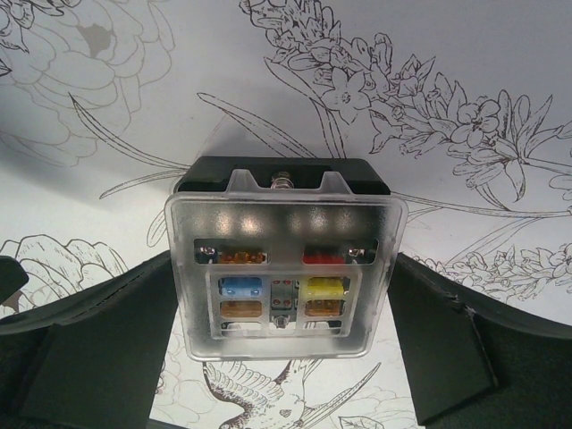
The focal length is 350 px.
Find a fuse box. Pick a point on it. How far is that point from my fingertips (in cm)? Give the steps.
Where the fingertips would meet: pixel (275, 259), depth ≈ 14.9 cm
Fuse box: pixel (284, 268), depth ≈ 13.8 cm
Ahead = object depth - fingertip depth = 13.8 - 14.9 = -1.1 cm
Right of the fingertips ≈ 0.4 cm
Down from the fingertips ≈ 0.2 cm
Total distance = √(ahead² + right² + down²) = √((-1.1)² + 0.4² + 0.2²) = 1.2 cm
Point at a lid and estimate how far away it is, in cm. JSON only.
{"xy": [284, 331], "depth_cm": 15.4}
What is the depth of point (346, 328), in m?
0.154
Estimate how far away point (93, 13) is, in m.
0.139
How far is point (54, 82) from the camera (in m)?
0.150
